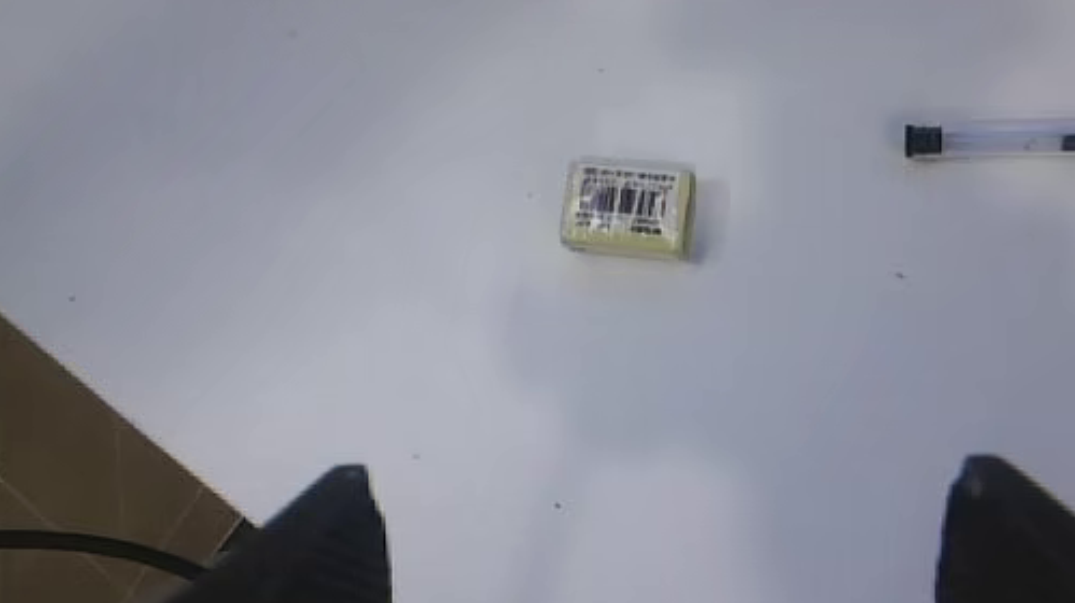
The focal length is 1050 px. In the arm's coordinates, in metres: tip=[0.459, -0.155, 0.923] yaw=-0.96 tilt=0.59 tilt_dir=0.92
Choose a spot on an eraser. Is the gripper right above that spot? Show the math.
Eraser: pixel (630, 209)
Where the gripper would land: (760, 442)
Gap right in the image ≈ -0.030 m
Gap up in the image ≈ 0.058 m
Image right, in the arm's axes = (cos(yaw), sin(yaw)) = (cos(-0.96), sin(-0.96)) = (0.574, -0.819)
Image up, in the arm's axes = (-sin(yaw), cos(yaw)) = (0.819, 0.574)
Move = gap right · image right + gap up · image up = -0.030 · (0.574, -0.819) + 0.058 · (0.819, 0.574) = (0.030, 0.058) m
Target = tip + move = (0.459, -0.155) + (0.030, 0.058) = (0.489, -0.097) m
Length of the move = √(0.030² + 0.058²) = 0.065 m
Lined up (within 0.02 m)? 0.065 ≥ 0.02, so no
